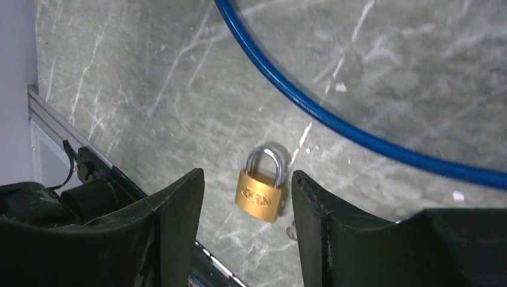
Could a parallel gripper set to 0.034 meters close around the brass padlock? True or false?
false

